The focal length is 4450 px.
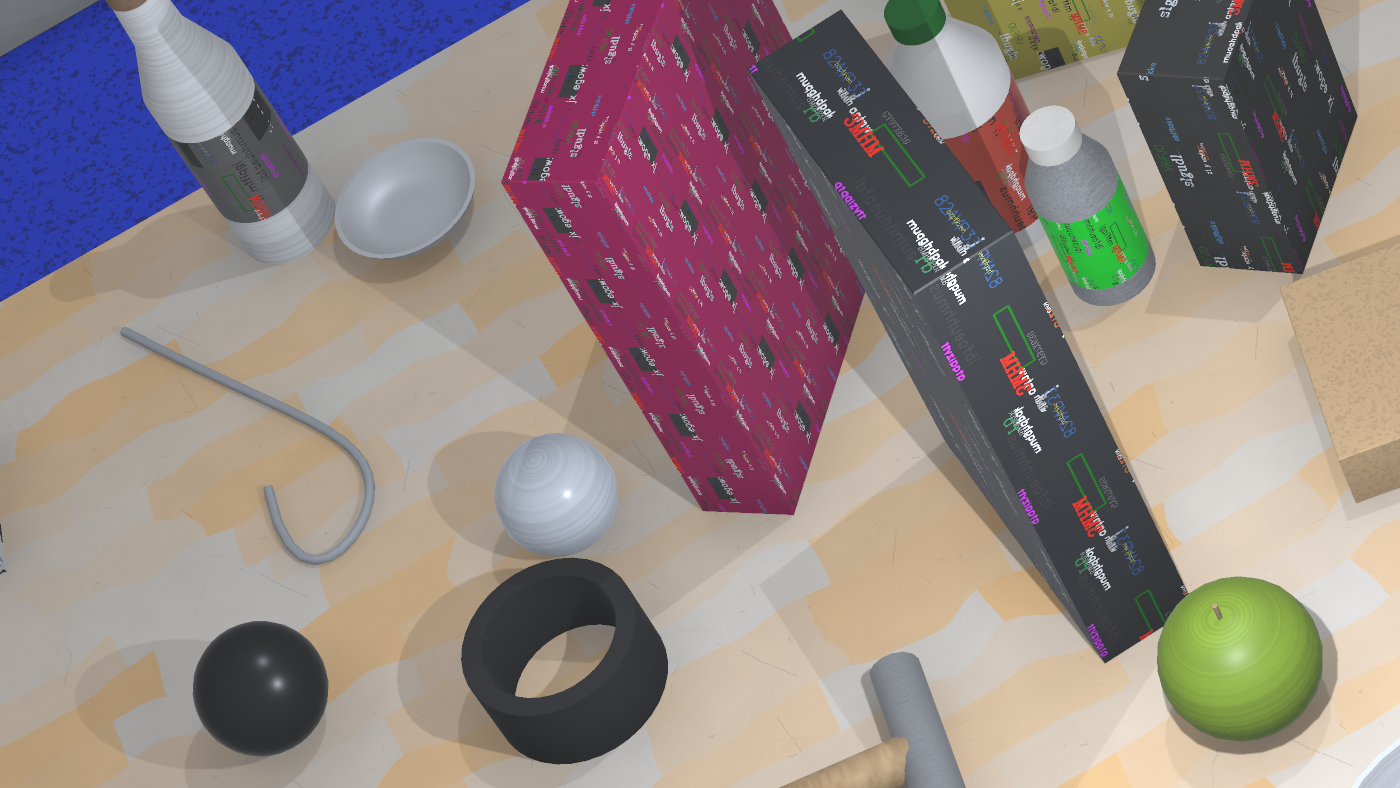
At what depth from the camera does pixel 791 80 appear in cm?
212.5

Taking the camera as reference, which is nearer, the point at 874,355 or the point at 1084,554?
the point at 1084,554

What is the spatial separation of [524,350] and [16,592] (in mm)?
324

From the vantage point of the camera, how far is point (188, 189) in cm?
359.0

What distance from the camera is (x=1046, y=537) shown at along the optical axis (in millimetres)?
2167

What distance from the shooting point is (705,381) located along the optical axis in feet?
7.512

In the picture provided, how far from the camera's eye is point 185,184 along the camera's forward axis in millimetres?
3594

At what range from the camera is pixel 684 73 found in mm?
2246

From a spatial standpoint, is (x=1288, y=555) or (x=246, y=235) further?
(x=246, y=235)

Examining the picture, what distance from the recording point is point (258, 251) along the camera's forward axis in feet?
8.610

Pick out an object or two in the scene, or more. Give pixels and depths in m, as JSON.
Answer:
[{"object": "box", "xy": [1241, 123], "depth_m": 2.259}]

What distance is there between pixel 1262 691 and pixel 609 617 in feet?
1.289

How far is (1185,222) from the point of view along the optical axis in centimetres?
235.1

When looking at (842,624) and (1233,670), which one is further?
(842,624)

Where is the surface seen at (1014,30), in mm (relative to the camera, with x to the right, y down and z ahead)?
(175, -202, 2477)

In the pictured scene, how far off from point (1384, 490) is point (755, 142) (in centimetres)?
37.2

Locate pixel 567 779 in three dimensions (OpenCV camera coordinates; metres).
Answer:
(-0.069, 0.201, 2.327)

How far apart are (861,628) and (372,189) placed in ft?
1.574
